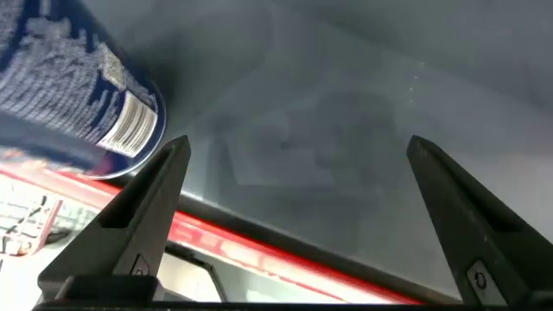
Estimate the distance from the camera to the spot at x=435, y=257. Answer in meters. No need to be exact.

approx. 0.17 m

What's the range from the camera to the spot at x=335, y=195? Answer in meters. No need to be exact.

approx. 0.17 m

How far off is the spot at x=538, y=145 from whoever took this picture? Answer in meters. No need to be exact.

approx. 0.19 m

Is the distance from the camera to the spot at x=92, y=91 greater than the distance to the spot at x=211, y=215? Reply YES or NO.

NO

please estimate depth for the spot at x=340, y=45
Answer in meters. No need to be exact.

approx. 0.19 m

